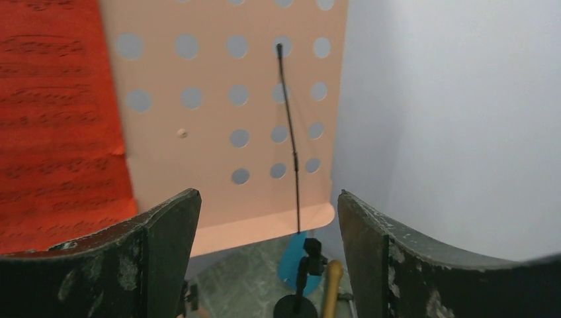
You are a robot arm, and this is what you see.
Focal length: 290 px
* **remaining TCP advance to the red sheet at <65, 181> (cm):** 5.6
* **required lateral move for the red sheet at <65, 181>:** left
